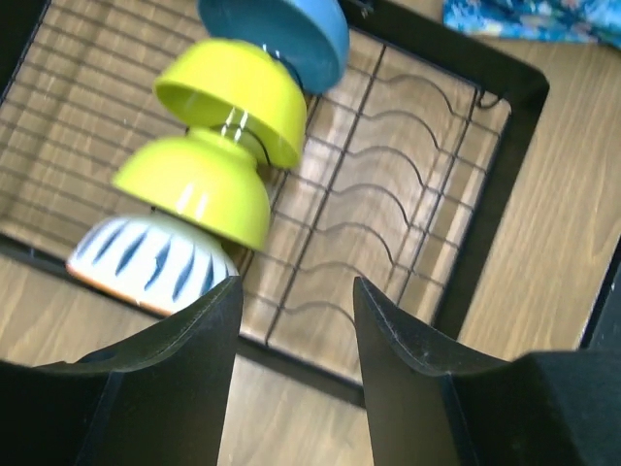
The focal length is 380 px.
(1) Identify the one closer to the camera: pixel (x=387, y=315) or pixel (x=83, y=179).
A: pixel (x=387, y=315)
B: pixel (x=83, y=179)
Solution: A
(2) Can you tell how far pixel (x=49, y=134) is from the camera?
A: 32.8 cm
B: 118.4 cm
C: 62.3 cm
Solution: A
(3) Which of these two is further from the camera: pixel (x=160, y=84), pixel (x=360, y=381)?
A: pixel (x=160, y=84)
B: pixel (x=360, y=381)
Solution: B
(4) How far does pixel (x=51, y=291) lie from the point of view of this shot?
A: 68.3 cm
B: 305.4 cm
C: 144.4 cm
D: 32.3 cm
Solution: D
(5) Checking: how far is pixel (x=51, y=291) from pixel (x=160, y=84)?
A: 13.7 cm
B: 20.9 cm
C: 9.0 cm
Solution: B
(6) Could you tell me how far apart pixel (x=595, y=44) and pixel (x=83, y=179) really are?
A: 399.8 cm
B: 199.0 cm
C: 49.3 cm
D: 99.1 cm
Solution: C
